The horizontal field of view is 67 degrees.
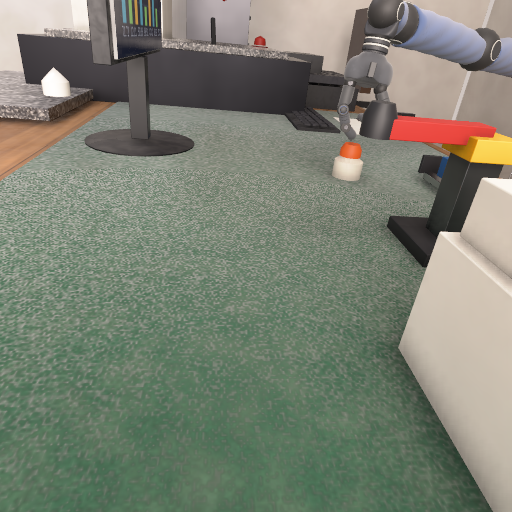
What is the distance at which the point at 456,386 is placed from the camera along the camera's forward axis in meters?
0.352

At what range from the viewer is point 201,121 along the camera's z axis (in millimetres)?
1536

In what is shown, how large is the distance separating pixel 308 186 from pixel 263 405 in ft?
2.211

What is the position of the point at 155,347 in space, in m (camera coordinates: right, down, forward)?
(-0.110, 0.100, 0.425)

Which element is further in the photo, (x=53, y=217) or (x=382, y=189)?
(x=382, y=189)

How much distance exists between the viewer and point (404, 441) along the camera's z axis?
0.350 metres

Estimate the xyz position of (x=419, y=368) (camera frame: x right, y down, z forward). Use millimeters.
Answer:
(175, 120, 413)

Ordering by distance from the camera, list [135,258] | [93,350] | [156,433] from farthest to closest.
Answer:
[135,258]
[93,350]
[156,433]

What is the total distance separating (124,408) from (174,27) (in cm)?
370.1

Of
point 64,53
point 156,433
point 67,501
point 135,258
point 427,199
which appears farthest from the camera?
point 64,53

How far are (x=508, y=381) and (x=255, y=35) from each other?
374.1cm

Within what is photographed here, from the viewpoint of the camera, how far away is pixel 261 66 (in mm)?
1737

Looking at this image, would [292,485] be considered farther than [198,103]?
No

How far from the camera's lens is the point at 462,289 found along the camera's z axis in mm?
348

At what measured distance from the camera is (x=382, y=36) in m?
0.867

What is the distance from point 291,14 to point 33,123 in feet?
9.389

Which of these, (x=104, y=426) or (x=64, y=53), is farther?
(x=64, y=53)

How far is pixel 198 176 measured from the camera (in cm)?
94.4

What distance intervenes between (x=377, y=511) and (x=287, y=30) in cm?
382.2

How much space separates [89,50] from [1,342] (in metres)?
1.633

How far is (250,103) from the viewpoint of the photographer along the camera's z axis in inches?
71.29

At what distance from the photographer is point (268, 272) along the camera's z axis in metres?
0.583

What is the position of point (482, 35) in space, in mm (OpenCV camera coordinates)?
(669, -651, 1142)
